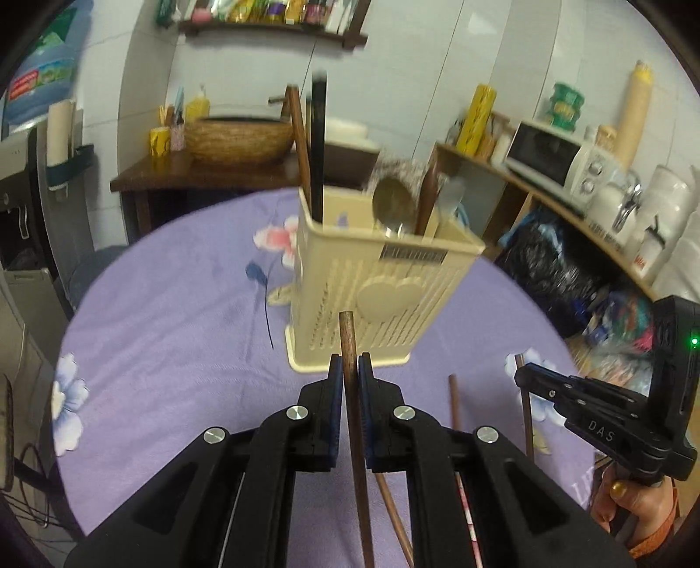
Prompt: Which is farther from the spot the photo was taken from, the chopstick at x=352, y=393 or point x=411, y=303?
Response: Point x=411, y=303 is further away.

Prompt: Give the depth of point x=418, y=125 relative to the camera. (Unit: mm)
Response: It's 1085 millimetres away.

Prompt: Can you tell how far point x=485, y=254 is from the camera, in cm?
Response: Somewhere near 107 centimetres.

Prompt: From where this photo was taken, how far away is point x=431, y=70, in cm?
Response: It's 89 centimetres away.

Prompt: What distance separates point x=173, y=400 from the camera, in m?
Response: Approximately 0.18 metres.

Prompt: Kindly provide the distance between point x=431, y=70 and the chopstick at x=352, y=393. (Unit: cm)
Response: About 139 centimetres.

